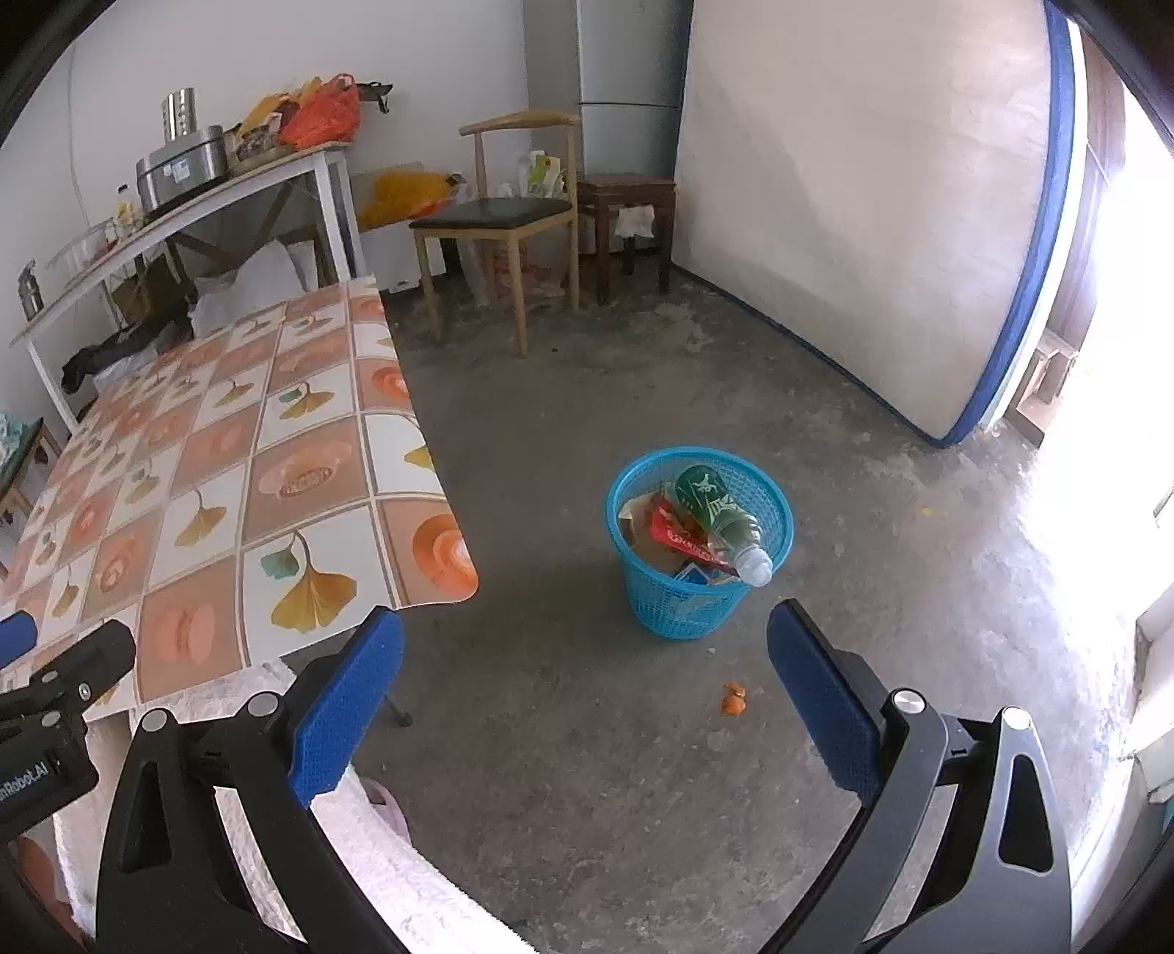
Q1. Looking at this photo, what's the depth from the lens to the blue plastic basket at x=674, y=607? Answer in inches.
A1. 22.5 in

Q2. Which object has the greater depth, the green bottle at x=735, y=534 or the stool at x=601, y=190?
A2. the stool

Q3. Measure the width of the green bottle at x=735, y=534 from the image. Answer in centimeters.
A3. 5.8 cm

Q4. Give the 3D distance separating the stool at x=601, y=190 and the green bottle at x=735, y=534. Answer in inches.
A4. 49.6 in

